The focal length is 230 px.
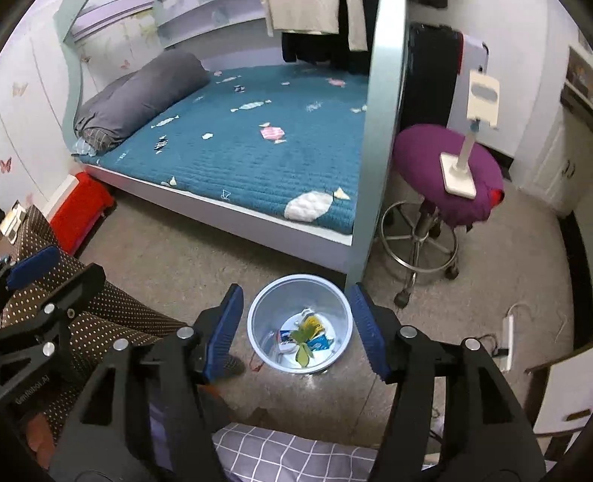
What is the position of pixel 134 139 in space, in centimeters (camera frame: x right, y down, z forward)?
(-84.8, -51.4, 89.8)

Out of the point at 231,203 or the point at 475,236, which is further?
the point at 475,236

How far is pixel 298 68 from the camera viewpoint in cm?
112.2

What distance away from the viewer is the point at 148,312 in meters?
0.533

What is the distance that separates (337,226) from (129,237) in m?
1.219

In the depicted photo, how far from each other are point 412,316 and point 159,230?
48.66 inches

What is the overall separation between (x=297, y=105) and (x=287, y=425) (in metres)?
1.137

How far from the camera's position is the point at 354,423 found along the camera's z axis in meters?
0.549

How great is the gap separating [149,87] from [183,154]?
30.02 inches

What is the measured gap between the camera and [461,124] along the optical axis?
32.09 inches

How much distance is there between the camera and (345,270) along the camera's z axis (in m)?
0.540

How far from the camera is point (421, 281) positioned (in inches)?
30.81

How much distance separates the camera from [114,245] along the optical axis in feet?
3.492

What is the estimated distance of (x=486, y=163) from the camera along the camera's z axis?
16.37 inches

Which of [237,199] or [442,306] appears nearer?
[237,199]

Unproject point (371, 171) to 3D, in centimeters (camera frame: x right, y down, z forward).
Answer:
(9.7, -8.9, 28.0)

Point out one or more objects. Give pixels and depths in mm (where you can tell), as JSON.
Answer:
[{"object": "purple stool", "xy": [423, 157], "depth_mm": 450}, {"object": "bin", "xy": [258, 321], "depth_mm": 574}, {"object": "power strip", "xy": [507, 343]}, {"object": "trash", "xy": [305, 334], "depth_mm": 709}]

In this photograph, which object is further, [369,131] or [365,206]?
[365,206]
